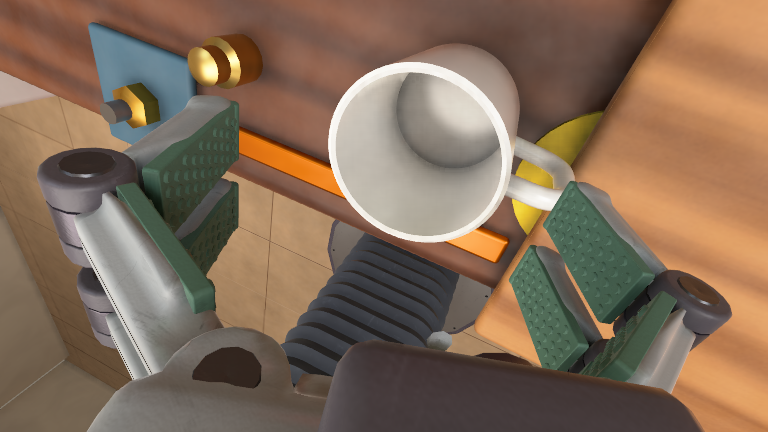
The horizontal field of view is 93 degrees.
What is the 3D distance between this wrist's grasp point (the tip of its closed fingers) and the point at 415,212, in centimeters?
8.1

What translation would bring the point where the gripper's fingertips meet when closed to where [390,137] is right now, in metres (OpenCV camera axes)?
(0.001, -0.049, 0.115)

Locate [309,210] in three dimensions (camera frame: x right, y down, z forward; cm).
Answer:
(-32.6, -2.4, 161.0)

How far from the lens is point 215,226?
4.62 inches

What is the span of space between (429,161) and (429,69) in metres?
0.121

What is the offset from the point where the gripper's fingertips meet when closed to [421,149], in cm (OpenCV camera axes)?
(2.3, -4.4, 13.1)

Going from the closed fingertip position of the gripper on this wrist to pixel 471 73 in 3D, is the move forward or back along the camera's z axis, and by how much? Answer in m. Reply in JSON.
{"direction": "forward", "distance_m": 0.024}

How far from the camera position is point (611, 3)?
19.5 cm

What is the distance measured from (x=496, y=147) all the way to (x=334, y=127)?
12.0 centimetres

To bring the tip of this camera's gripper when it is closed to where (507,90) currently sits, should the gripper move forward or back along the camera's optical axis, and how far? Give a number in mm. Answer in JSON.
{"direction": "forward", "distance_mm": 55}

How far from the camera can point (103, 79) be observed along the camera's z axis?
1.124 feet

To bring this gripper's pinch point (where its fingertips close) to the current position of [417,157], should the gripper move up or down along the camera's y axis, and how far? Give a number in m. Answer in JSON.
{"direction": "up", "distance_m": 0.038}

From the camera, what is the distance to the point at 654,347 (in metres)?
0.071

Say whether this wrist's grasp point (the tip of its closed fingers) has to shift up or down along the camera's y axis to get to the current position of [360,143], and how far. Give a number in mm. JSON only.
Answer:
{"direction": "up", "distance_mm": 37}

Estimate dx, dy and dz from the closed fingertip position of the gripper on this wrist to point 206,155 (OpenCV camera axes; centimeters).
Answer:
(-5.1, -1.2, -3.7)

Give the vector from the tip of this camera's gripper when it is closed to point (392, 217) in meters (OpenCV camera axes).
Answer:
(0.001, 0.005, 0.071)

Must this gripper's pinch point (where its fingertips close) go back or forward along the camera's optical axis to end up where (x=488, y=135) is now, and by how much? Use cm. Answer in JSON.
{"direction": "forward", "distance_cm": 10.9}

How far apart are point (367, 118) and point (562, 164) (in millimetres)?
114

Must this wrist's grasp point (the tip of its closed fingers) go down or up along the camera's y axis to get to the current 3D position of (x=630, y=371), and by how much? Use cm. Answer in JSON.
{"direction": "down", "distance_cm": 3.2}

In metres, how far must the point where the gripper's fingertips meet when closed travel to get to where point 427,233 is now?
0.064
